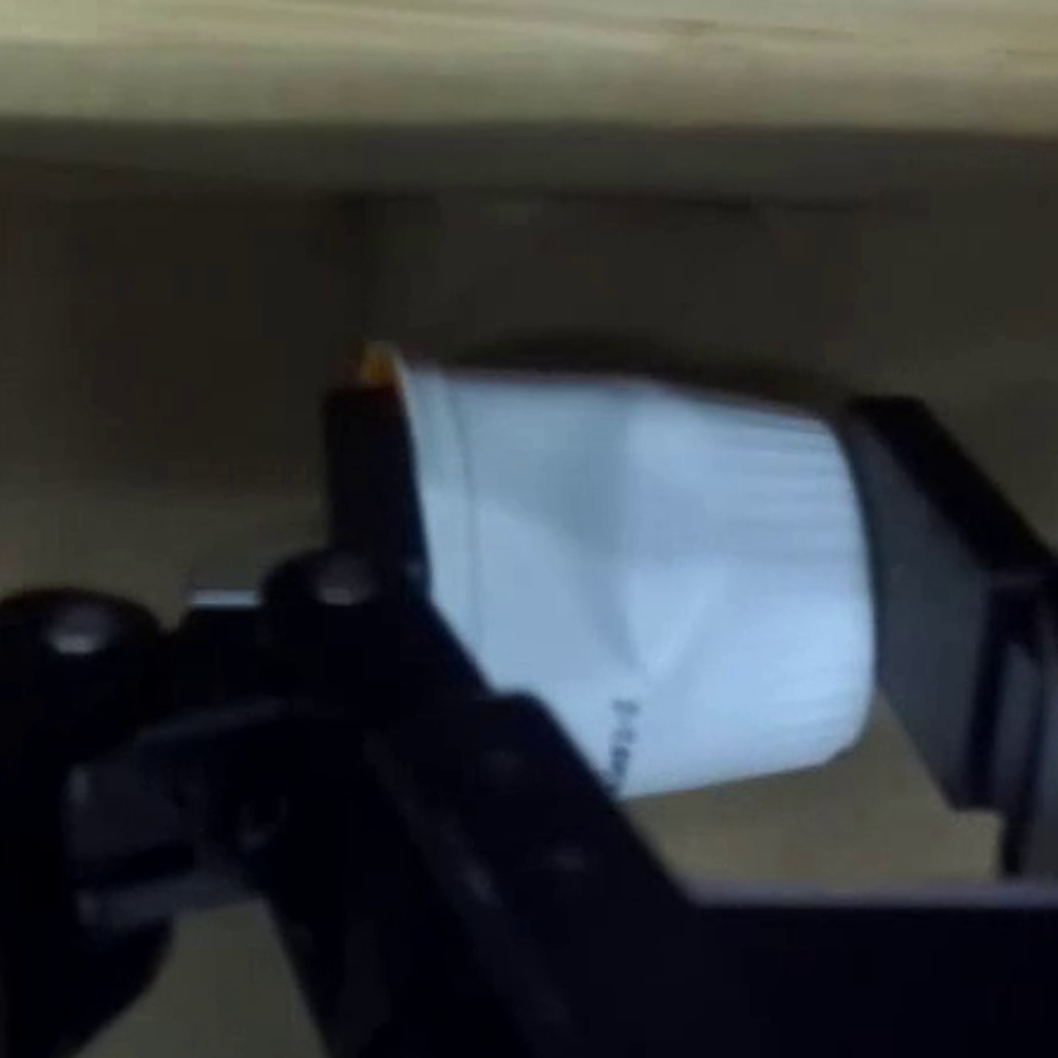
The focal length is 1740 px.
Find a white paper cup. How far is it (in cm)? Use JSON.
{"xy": [635, 505], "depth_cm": 15.8}
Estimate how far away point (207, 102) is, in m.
0.125
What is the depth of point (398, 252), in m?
0.201
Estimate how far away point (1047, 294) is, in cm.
19.3
